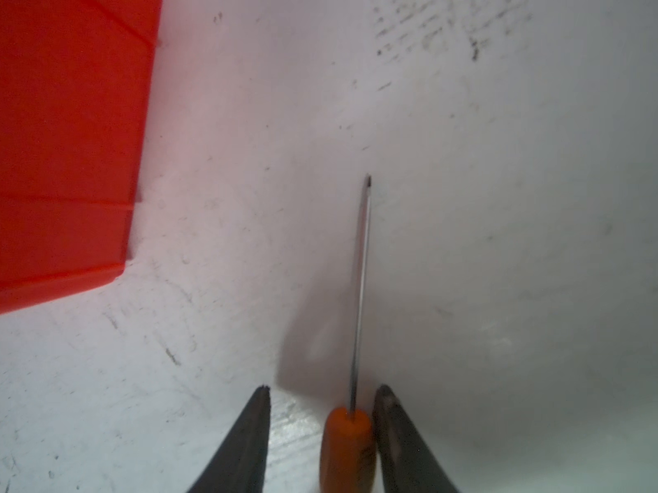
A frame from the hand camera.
To line the gripper up with the screwdriver seen at (346, 471), it needs to move 0.8 centimetres right.
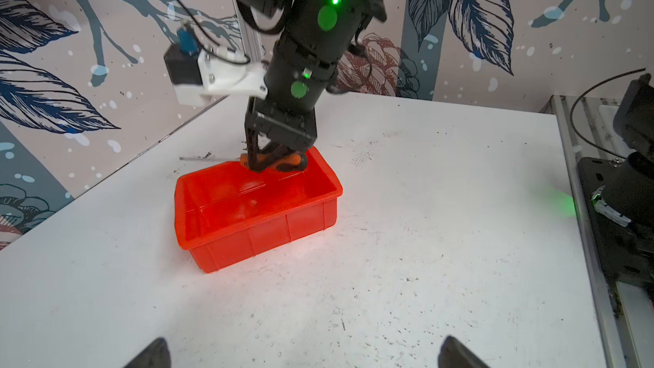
To line the gripper up with the screwdriver seen at (294, 162), it needs to move 0.8 centimetres left.
